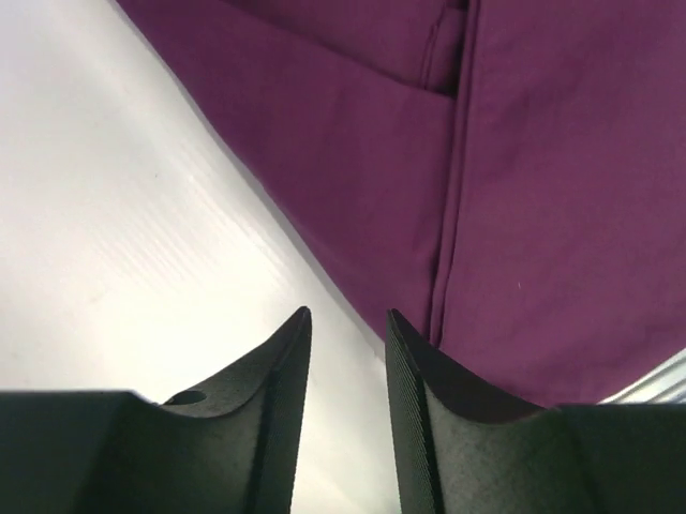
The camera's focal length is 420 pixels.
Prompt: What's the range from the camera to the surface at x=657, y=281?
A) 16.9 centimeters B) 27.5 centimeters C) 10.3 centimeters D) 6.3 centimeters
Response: B)

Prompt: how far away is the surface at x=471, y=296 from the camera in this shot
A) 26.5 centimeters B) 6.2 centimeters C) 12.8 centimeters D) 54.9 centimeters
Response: A)

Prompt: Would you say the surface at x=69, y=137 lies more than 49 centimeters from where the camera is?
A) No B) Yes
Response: A)

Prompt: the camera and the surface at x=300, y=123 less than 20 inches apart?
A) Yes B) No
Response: A)

